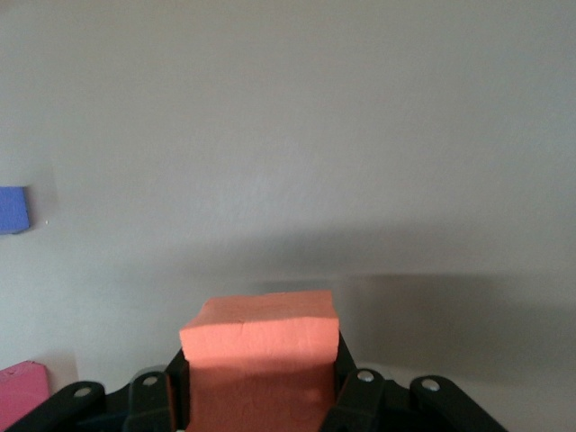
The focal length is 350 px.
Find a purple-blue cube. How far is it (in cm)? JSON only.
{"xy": [14, 220], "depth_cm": 41.1}
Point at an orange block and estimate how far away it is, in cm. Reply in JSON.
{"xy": [261, 353], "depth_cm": 12.7}
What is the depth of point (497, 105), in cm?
18.4
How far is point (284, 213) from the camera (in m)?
0.25
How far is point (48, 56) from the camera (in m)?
0.39
